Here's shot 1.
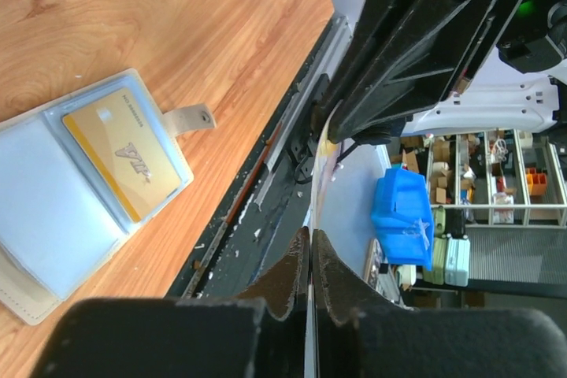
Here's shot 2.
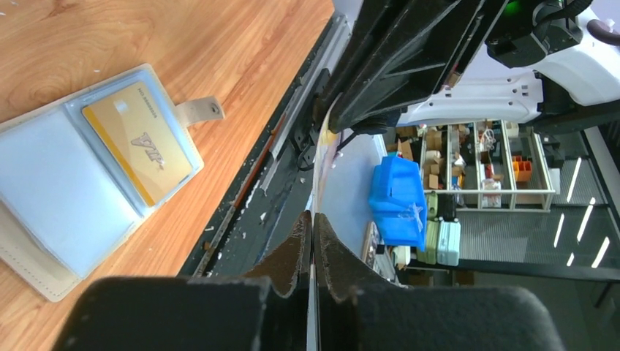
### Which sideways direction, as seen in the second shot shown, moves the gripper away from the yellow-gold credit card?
Right.

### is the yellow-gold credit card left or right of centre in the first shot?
Left.

